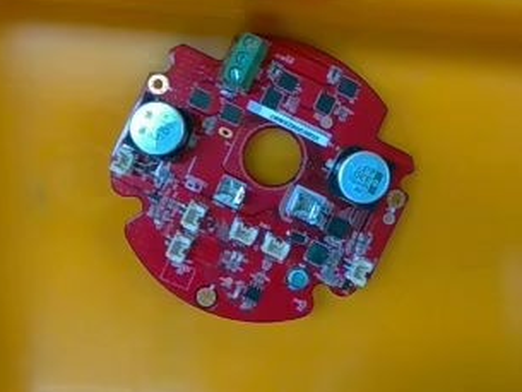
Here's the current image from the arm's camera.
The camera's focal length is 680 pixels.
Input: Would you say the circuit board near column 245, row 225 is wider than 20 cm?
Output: No
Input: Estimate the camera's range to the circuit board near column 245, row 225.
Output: 214 mm
